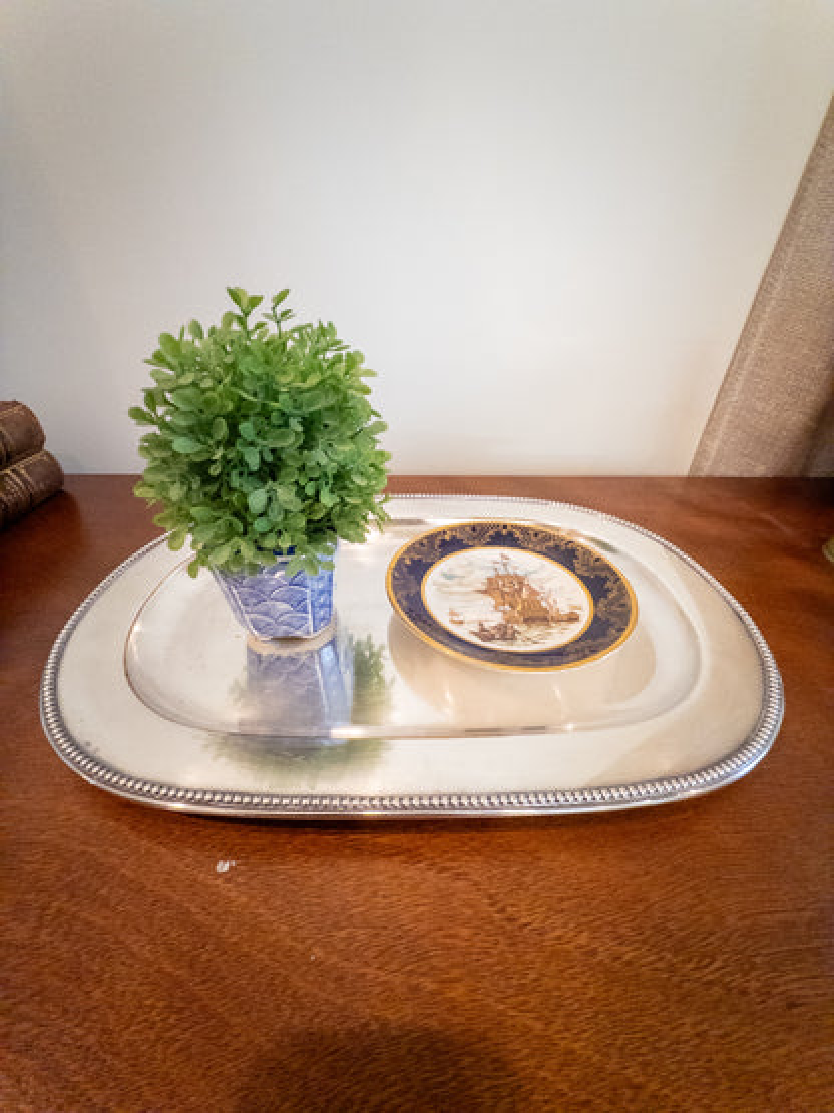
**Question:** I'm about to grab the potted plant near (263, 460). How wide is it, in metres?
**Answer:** about 0.124 metres

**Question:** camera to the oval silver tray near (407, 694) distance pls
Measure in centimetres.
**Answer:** about 37.1 centimetres

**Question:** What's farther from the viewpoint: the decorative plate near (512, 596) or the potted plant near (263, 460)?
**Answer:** the decorative plate

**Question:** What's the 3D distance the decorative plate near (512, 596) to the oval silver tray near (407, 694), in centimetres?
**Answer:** about 10.8 centimetres

